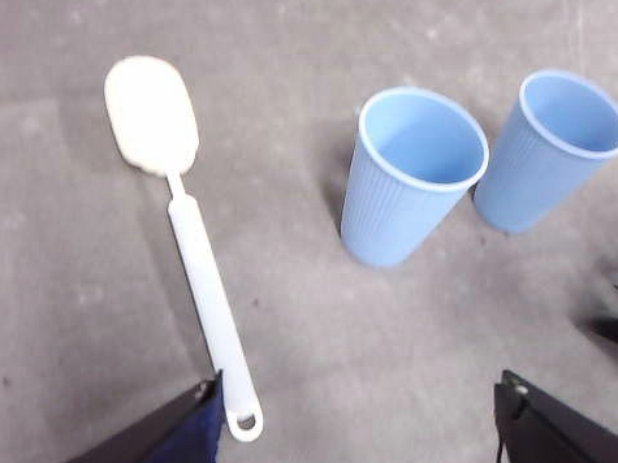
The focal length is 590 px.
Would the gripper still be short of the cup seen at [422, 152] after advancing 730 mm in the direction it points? No
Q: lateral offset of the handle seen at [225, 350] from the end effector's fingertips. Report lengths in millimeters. In the left-right direction, the handle seen at [225, 350] is displaced from the claw by 83 mm left.
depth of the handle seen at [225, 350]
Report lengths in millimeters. The distance from the camera to the handle seen at [225, 350] is 357 mm.
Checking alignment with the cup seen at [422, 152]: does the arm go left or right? Compared with the jaws, the cup seen at [422, 152] is off to the right.
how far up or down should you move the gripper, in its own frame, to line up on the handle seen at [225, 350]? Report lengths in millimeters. The up/down offset of the handle seen at [225, 350] from the tool axis, in the gripper frame, is 97 mm down.
